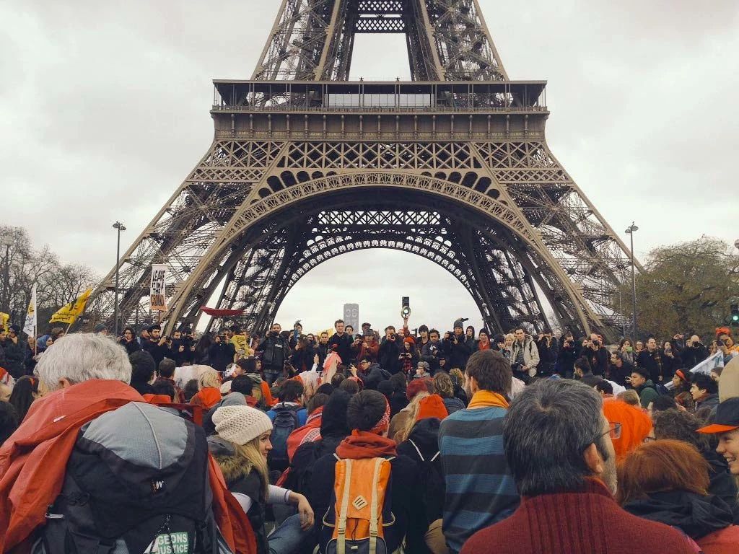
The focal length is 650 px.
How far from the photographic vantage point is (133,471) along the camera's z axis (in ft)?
7.64

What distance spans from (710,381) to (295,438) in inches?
180

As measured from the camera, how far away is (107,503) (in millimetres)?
2330

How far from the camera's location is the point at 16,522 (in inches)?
90.7

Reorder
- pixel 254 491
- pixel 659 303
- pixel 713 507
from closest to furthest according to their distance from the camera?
pixel 713 507
pixel 254 491
pixel 659 303

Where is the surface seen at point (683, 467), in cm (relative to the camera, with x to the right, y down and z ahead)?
(134, 81, 277)

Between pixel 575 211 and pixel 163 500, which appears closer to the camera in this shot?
pixel 163 500

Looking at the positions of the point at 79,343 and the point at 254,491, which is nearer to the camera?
the point at 79,343

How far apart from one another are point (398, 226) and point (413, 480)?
3711 centimetres

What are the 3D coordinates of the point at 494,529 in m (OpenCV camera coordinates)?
(0.39, 0.79, 2.04)

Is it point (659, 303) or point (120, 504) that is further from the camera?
point (659, 303)

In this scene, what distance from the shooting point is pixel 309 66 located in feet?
105

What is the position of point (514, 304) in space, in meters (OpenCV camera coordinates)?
(8.76, 1.68, 39.50)

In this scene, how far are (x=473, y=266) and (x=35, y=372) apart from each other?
39.0 m

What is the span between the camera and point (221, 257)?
26922mm

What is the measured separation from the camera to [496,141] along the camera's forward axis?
2889 centimetres

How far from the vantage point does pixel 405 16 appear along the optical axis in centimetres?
4025

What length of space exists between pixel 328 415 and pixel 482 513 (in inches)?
66.7

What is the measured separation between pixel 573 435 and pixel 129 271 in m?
25.8

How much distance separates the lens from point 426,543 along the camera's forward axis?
14.1 feet

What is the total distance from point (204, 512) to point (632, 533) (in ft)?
5.06

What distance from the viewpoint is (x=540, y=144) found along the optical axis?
2859cm

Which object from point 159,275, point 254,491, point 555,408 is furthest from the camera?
point 159,275
